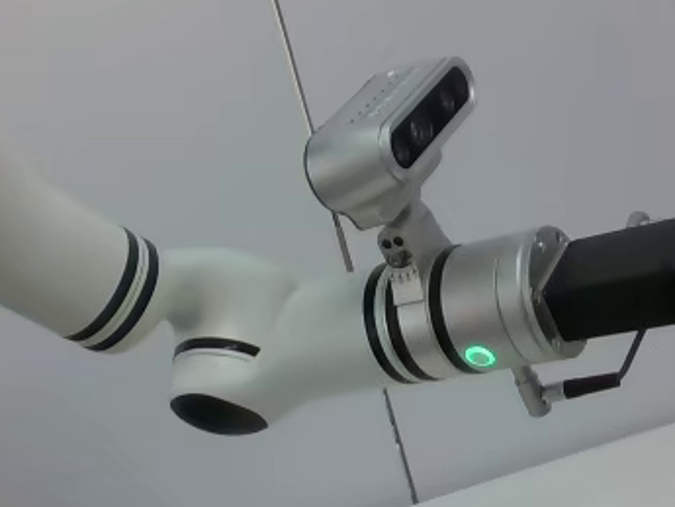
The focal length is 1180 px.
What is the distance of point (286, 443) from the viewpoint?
2.809 feet

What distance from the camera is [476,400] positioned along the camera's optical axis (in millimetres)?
871

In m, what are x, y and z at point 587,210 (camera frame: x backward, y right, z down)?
(-0.879, 0.186, -0.032)

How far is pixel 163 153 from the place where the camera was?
838mm

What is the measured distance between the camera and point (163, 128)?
2.748ft

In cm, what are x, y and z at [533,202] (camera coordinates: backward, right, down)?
(-87.3, 14.4, -3.7)

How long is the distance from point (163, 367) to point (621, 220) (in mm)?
354

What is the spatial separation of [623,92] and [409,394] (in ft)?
0.89

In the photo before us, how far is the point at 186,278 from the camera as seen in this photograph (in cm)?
60.7

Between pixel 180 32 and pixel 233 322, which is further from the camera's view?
pixel 180 32

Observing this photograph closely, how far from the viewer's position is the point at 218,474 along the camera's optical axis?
852 millimetres

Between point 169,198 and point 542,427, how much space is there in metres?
0.32

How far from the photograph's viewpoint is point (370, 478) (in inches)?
33.99

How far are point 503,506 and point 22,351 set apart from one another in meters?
0.35

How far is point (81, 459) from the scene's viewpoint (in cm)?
84.1

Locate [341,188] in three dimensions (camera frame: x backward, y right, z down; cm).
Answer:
(-53.4, 0.2, -2.9)

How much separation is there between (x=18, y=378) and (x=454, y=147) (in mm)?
351

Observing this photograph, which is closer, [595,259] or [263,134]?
[595,259]

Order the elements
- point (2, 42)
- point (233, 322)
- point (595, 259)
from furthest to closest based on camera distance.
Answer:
point (2, 42) → point (233, 322) → point (595, 259)

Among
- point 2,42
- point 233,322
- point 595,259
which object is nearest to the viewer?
point 595,259

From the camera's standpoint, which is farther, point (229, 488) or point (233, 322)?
point (229, 488)

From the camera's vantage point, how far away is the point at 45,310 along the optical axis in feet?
1.85

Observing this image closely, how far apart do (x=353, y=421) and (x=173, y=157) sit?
230 millimetres
